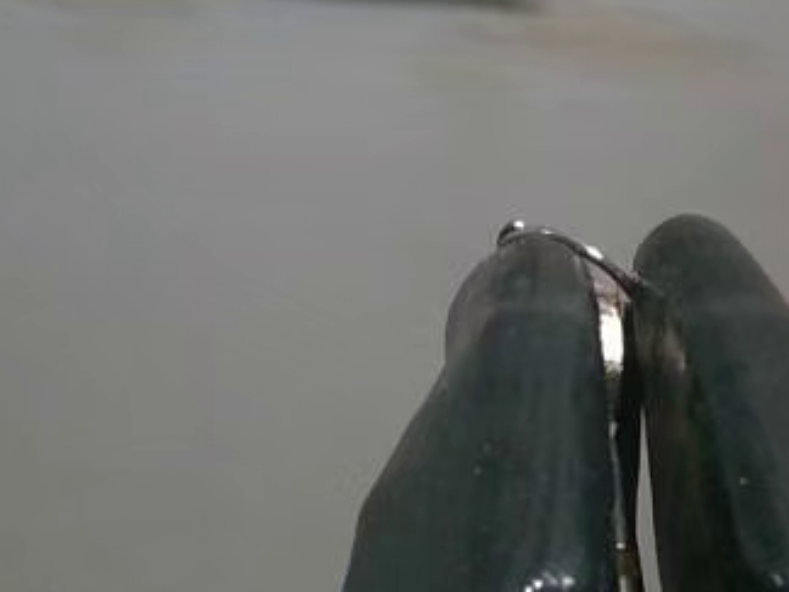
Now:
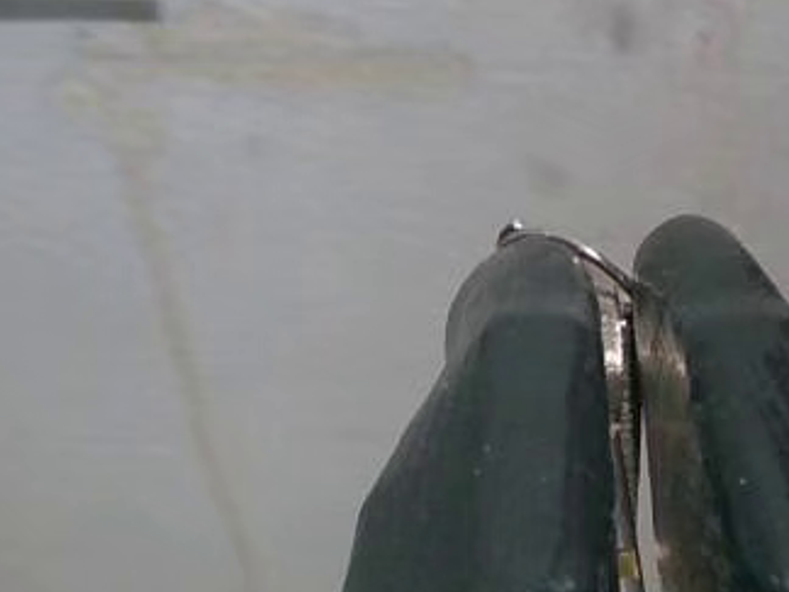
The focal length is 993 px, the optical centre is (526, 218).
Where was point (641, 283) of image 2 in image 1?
on the gripper
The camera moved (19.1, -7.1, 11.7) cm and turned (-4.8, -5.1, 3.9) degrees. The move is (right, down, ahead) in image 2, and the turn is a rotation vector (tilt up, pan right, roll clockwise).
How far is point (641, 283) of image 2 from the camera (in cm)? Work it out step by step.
Same point in image 1: it moves with the camera, so can't triangulate
Estimated depth: about 9.0 cm
